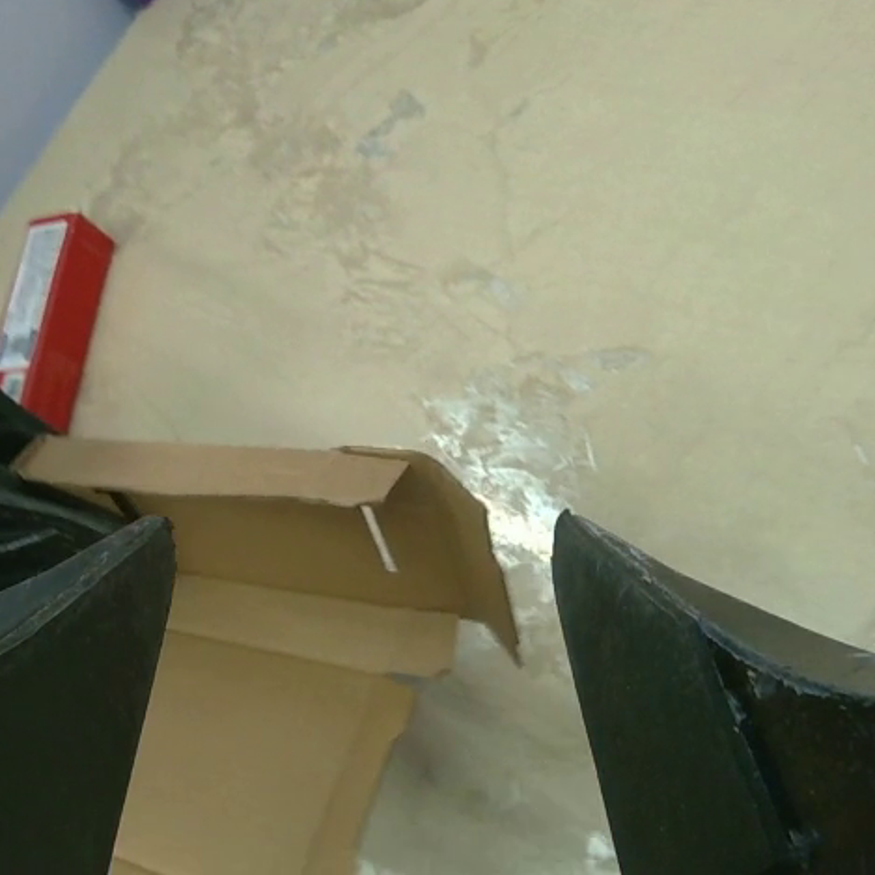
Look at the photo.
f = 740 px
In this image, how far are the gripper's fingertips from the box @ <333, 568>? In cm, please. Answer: 11.0 cm, roughly.
